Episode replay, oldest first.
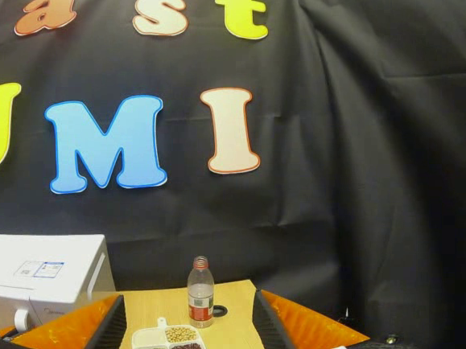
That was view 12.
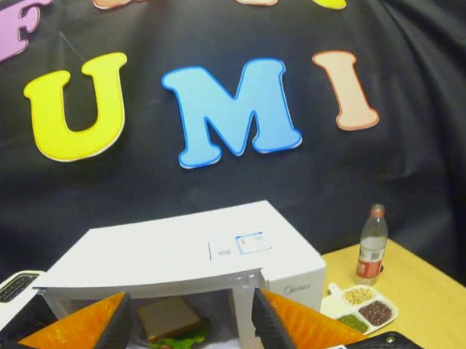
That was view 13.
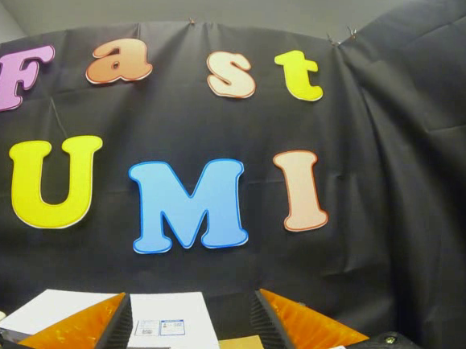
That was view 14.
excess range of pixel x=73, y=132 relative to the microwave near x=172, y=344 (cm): 35
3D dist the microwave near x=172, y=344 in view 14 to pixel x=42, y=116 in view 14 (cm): 82
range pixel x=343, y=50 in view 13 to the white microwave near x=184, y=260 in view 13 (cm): 85
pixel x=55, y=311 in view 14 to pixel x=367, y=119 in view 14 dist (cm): 124
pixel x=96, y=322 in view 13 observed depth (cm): 9
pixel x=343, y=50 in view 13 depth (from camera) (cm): 72
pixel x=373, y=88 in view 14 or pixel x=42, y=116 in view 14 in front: pixel x=42, y=116 in view 14
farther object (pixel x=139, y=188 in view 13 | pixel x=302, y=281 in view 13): pixel x=139, y=188 in view 13
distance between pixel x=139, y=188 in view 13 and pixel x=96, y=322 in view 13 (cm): 58
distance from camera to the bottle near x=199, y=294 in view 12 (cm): 51
